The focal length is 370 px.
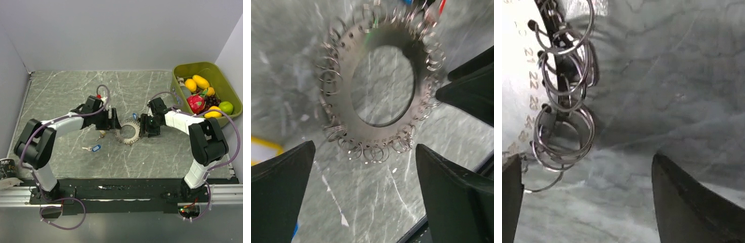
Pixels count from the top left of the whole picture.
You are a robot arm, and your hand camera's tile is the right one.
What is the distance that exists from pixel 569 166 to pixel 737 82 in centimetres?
8.3

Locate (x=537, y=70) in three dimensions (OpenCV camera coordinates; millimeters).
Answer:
(-34, -20, 144)

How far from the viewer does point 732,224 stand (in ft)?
0.264

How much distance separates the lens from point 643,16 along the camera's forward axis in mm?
120

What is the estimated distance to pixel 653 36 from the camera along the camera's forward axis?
0.403 ft

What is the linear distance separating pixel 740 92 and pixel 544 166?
92 millimetres

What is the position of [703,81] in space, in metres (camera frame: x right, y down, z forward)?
(0.027, -0.014, 0.127)

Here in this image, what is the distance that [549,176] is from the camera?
0.177 meters

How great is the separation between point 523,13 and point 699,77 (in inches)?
2.61

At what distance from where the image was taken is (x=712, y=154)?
0.142 m

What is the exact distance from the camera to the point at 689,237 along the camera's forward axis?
3.49 inches

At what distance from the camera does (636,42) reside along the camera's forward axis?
0.413 ft

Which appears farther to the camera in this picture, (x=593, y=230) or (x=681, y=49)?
(x=593, y=230)

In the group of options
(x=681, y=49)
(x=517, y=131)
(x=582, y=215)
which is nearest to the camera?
(x=681, y=49)

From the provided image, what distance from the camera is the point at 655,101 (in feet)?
0.448

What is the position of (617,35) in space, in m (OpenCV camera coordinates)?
(-0.002, -0.030, 0.126)

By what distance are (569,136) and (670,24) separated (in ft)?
0.219

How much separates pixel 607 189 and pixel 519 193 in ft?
0.146

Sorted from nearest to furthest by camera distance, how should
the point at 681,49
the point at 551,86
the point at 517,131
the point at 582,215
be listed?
1. the point at 681,49
2. the point at 551,86
3. the point at 517,131
4. the point at 582,215

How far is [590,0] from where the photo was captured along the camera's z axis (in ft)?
0.399

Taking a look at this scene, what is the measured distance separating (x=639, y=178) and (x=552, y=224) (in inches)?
2.64

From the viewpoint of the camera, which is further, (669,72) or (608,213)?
(608,213)

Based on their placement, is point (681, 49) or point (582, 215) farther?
point (582, 215)
